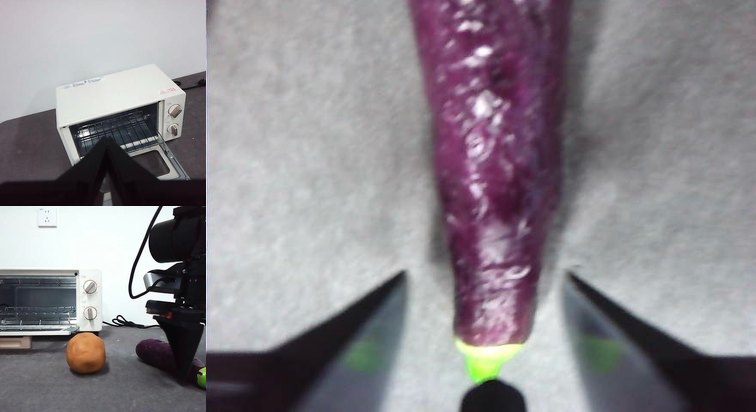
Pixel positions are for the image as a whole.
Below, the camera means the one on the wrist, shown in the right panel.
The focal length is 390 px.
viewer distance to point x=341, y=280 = 15.1 centimeters
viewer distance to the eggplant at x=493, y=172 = 10.1 centimeters
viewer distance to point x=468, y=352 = 12.8 centimeters
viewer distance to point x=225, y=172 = 14.1 centimeters
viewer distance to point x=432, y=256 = 14.6 centimeters
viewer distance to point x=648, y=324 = 9.5 centimeters
